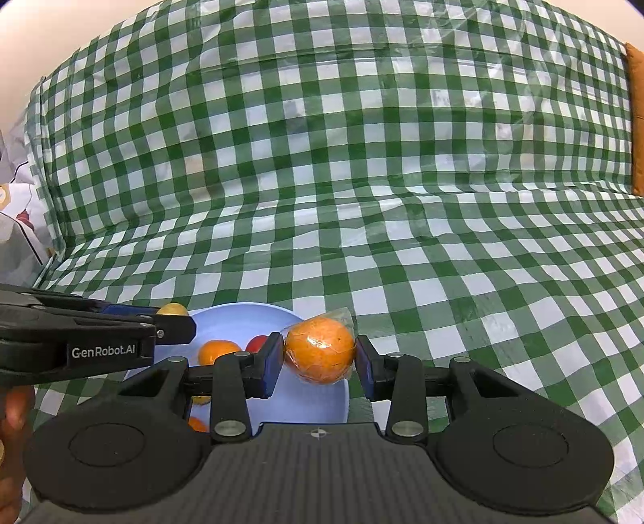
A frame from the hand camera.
Question: Which has the larger depth value, the orange at column 318, row 348 or the blue plate at column 298, row 401? Return JSON.
Answer: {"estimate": "blue plate"}

Question: Before I do anything, I need to know how wide the orange at column 318, row 348 is. Report lengths in meters. Return JSON.
Answer: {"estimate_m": 0.033}

Question: The orange at column 318, row 348 to the blue plate at column 298, row 401, how far? Report lengths in meters. Return JSON.
Answer: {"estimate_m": 0.114}

